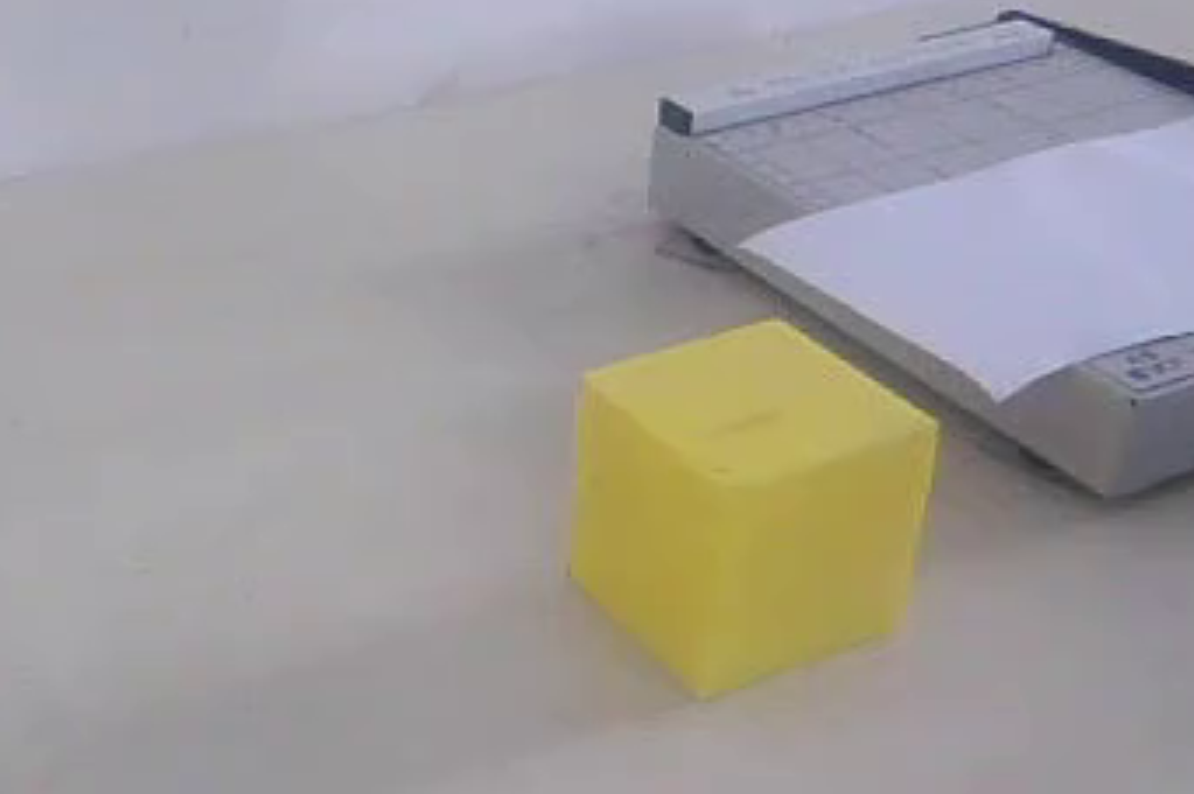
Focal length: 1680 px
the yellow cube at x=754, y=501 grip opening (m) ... 0.09
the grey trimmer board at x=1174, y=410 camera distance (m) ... 0.45
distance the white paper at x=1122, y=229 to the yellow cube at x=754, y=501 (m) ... 0.22
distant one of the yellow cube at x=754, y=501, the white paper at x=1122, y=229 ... white paper
